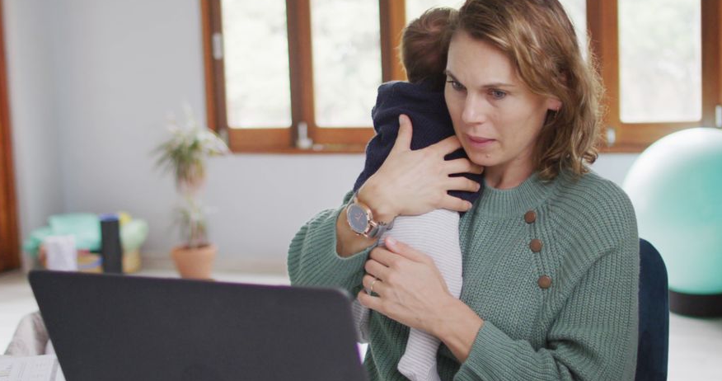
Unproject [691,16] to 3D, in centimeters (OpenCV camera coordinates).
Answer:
(176, -92, 472)

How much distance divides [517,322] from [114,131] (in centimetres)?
517

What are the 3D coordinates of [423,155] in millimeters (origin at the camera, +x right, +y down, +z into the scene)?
(115, -65, 1661)

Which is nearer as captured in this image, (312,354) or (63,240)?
(312,354)

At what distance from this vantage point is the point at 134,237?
589cm

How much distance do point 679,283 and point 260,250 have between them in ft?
9.05

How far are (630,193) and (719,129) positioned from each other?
0.72 m

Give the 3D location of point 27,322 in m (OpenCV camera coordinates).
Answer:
(-0.77, 0.30, 2.09)

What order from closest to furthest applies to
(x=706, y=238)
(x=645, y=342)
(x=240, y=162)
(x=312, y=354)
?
1. (x=312, y=354)
2. (x=645, y=342)
3. (x=706, y=238)
4. (x=240, y=162)

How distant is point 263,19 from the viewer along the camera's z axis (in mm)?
5720

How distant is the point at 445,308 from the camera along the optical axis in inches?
58.7

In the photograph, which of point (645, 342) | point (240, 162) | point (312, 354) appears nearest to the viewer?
point (312, 354)

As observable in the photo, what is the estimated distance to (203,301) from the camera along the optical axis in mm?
860

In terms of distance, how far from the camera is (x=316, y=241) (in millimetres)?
1673

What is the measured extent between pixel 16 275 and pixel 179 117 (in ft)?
4.92

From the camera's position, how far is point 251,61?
5.79m

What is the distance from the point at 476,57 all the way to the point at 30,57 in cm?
532

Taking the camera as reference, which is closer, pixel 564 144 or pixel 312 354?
pixel 312 354

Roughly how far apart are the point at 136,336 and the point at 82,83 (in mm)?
5735

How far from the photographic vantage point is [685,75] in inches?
189

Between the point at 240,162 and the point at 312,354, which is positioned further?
the point at 240,162

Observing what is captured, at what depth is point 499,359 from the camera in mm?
1450

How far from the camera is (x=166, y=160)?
6111 millimetres
